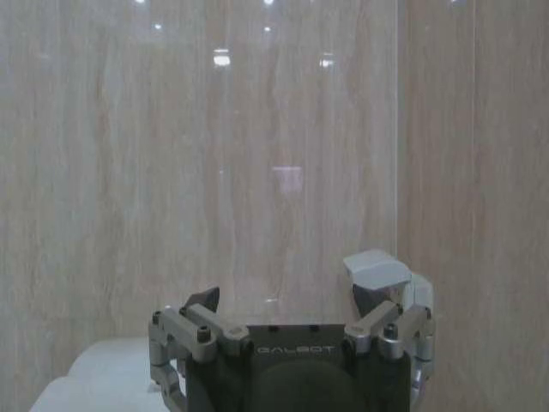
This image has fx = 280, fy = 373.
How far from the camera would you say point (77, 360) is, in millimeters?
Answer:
That's 498 millimeters.
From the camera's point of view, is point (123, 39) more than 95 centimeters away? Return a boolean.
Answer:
False
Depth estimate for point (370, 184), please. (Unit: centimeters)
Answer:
It's 66.5 centimeters away.
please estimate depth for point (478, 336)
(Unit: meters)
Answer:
0.420 meters, roughly.
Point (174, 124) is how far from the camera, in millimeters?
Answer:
Estimated at 655 millimeters.
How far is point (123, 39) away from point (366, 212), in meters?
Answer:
Approximately 0.653 meters.
